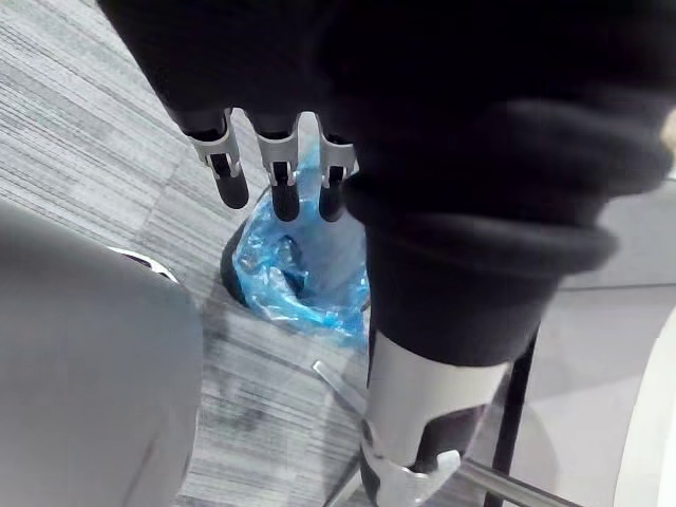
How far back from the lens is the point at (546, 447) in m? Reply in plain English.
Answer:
0.869 m from the camera.
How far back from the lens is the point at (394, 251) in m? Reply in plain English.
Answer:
0.062 m from the camera.
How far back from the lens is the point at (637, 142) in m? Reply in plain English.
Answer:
0.053 m from the camera.
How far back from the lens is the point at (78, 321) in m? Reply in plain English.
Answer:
0.119 m from the camera.
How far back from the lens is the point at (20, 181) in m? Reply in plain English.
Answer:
0.447 m from the camera.
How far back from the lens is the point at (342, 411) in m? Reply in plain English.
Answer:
0.703 m from the camera.
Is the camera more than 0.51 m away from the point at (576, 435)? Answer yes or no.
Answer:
yes
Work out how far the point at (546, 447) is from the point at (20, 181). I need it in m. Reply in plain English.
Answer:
~1.249 m
